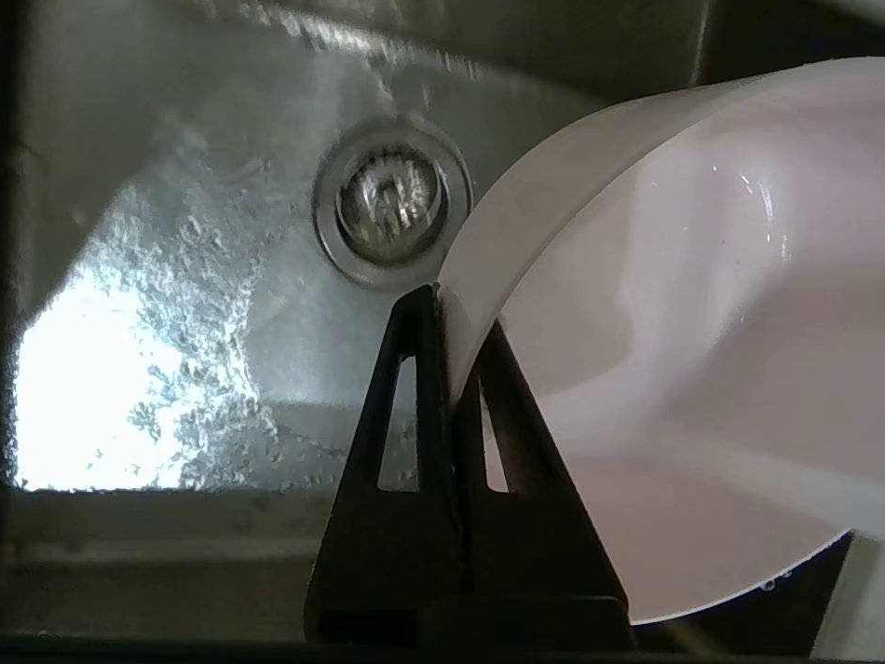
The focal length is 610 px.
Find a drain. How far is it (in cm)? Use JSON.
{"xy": [394, 190], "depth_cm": 43.9}
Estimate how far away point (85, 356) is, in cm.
39.5
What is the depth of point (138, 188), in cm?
38.3
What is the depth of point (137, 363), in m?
0.408
